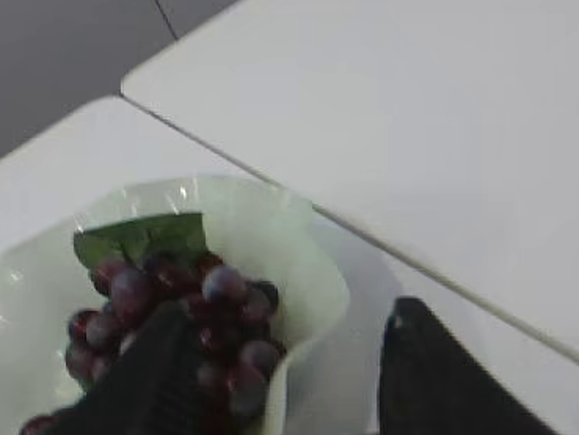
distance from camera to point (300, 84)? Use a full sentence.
The camera sees point (300, 84) at a depth of 0.583 m.
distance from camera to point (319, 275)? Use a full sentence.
The camera sees point (319, 275) at a depth of 0.343 m.
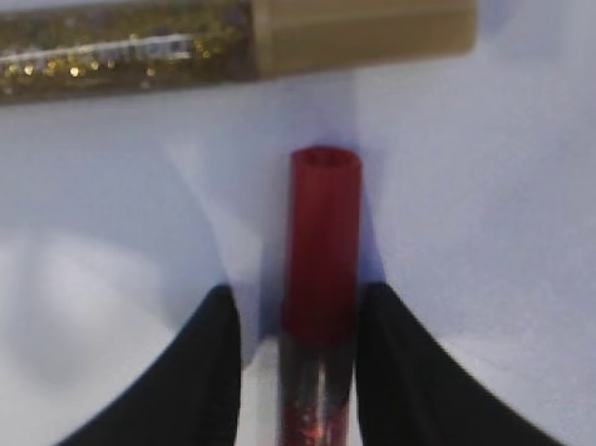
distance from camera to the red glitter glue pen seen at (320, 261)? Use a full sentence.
The camera sees the red glitter glue pen seen at (320, 261) at a depth of 0.105 m.
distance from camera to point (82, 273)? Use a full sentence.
The camera sees point (82, 273) at a depth of 0.119 m.
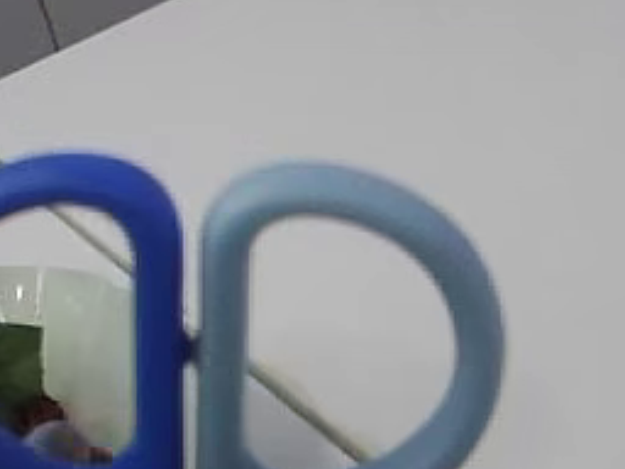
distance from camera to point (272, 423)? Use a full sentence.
The camera sees point (272, 423) at a depth of 0.390 m.
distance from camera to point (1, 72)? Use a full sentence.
The camera sees point (1, 72) at a depth of 1.088 m.
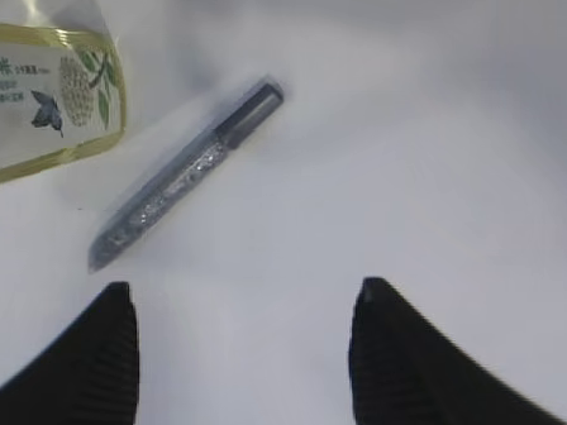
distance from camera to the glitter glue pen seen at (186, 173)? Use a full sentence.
The camera sees the glitter glue pen seen at (186, 173) at a depth of 0.286 m.
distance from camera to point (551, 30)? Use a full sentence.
The camera sees point (551, 30) at a depth of 0.255 m.
